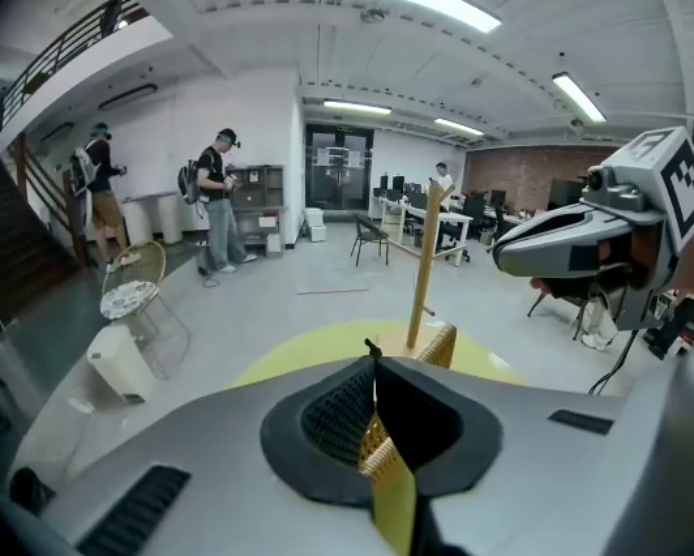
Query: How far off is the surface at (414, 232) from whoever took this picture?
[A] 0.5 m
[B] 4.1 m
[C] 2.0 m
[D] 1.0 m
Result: [B] 4.1 m
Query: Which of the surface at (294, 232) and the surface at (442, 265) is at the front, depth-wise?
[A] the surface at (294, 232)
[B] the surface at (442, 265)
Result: [B] the surface at (442, 265)
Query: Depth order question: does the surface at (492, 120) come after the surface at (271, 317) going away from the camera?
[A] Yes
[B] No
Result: [A] Yes
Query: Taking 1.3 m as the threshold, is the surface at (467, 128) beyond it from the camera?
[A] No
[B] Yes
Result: [B] Yes
